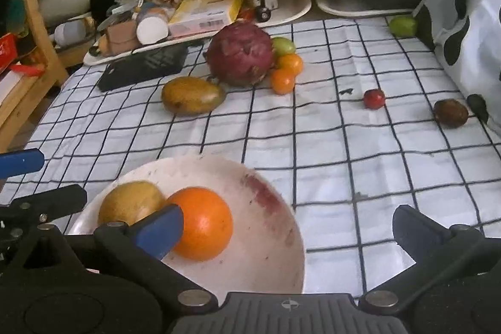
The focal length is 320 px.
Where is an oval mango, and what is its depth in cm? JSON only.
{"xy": [191, 95], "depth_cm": 33.3}
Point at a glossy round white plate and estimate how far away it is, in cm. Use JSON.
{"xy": [267, 242], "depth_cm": 21.8}
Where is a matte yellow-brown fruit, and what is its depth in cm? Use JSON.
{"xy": [129, 201], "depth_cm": 20.5}
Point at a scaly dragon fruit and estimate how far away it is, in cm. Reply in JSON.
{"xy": [240, 52], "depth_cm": 33.1}
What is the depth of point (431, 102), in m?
0.31
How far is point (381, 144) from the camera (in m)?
0.28
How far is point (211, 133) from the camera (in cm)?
32.8
